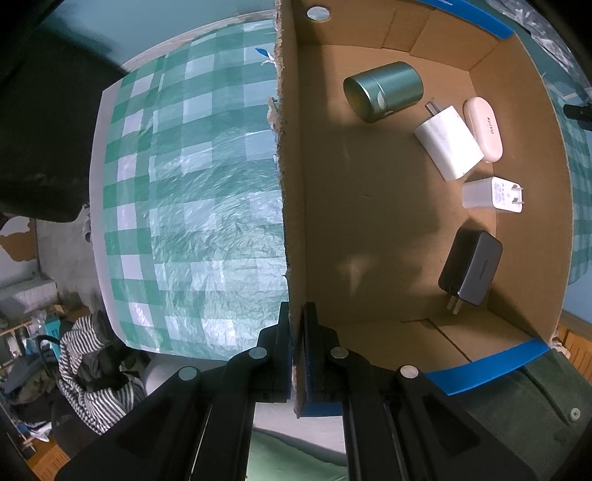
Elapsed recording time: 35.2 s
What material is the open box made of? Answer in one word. Cardboard
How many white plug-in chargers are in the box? Two chargers
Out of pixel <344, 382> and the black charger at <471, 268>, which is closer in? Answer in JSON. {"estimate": "pixel <344, 382>"}
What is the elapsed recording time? The elapsed recording time is 35.2 s.
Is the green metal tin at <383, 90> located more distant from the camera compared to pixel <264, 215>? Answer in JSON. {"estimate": false}
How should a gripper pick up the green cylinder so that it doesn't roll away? Grip it gently across its sides
